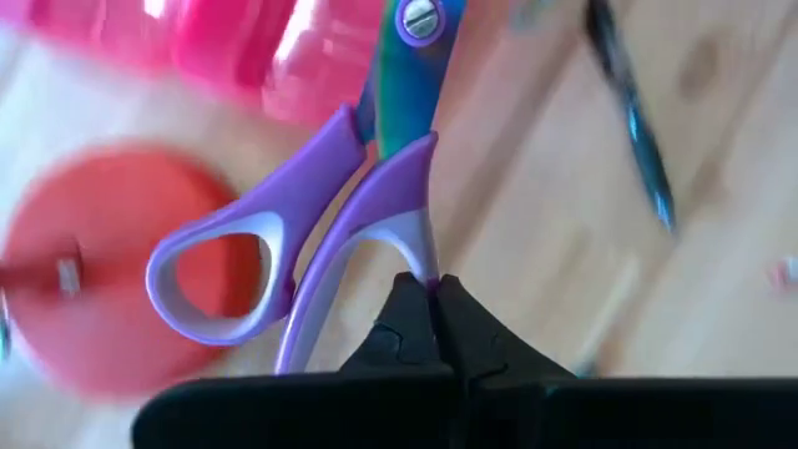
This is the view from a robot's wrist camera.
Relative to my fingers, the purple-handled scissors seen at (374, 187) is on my left.
